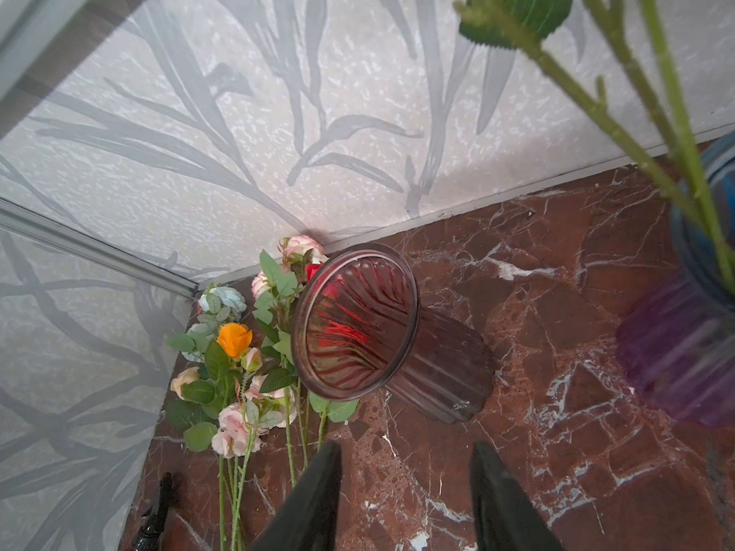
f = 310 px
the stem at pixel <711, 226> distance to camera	12 centimeters
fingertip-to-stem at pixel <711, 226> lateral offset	right: 13 centimeters
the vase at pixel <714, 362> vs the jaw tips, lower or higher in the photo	higher
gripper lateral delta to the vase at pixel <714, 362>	right: 18 centimeters
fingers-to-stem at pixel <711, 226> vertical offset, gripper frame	up: 5 centimeters
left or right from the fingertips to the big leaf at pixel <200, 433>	left
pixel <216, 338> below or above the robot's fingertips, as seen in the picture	above
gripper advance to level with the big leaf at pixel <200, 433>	23 centimeters
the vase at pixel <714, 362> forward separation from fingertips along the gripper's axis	8 centimeters
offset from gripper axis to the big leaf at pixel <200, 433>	left: 27 centimeters, down: 28 centimeters
